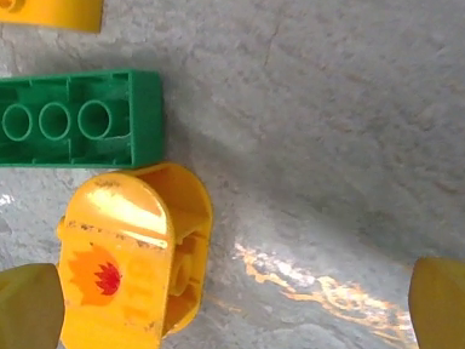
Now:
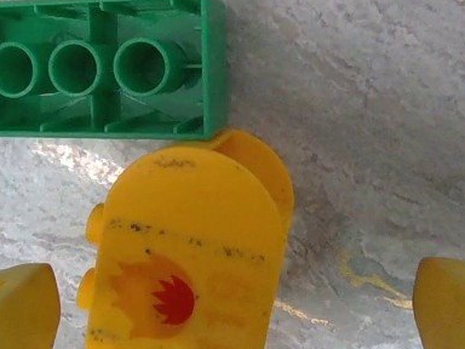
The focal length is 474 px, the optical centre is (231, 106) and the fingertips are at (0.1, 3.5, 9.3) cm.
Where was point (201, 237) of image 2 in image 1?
[123, 234]
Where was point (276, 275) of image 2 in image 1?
[170, 261]
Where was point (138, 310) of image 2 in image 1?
[86, 285]
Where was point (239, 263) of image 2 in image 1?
[146, 251]
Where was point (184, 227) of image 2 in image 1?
[113, 226]
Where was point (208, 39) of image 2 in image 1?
[134, 101]
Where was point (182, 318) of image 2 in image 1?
[112, 290]
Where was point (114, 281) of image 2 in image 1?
[70, 264]
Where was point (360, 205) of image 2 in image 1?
[259, 219]
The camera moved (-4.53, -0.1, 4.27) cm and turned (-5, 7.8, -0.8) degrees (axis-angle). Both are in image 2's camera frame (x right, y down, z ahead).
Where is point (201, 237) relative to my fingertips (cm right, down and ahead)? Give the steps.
Match in image 1: (123, 234)
Lens distortion: small
Without the rotation = (123, 234) rotated by (5, -7.8, 0.8) degrees = (54, 193)
Shift in x = 54 - 201 = -147 px
Pixels from centre = 54 - 231 = -177 px
Depth = (focal length * move right - pixels from centre * move ahead) / shift = (474 * (-4.53) - (-177) * 4.27) / (-147) = (-2147.22 - (-755.79)) / (-147) = -1391.43 / (-147) = 9.5 cm
Right of the camera = (x - centre x) * depth / focal length = (201 - 231) * 9.5 / 474 = -0.6 cm
Down from the camera = (y - centre y) * depth / focal length = (237 - 106) * 9.5 / 474 = 2.6 cm
From the fingertips = (right, down, depth) - fingertips = (-0.6, 2.6, 9.5) - (0.1, 3.5, 9.3) = (-0.7, -0.9, 0.2) cm
Between the fingers? maybe
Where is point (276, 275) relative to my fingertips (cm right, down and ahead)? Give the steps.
Match in image 1: (170, 261)
Lens distortion: small
Without the rotation = (170, 261) rotated by (5, -7.8, 0.8) degrees = (103, 219)
Shift in x = 103 - 276 = -173 px
Pixels from centre = 103 - 231 = -128 px
Depth = (focal length * move right - pixels from centre * move ahead) / shift = (474 * (-4.53) - (-128) * 4.27) / (-173) = (-2147.22 - (-546.56)) / (-173) = -1600.66 / (-173) = 9.3 cm
Right of the camera = (x - centre x) * depth / focal length = (276 - 231) * 9.3 / 474 = 0.9 cm
Down from the camera = (y - centre y) * depth / focal length = (275 - 106) * 9.3 / 474 = 3.3 cm
From the fingertips = (right, down, depth) - fingertips = (0.9, 3.3, 9.3) - (0.1, 3.5, 9.3) = (0.8, -0.2, 0.0) cm
Between the fingers? yes
